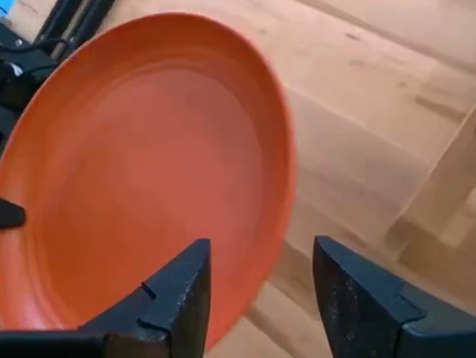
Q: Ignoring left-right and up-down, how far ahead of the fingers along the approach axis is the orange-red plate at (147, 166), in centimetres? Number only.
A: 10.3
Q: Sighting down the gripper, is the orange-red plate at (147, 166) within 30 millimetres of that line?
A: no
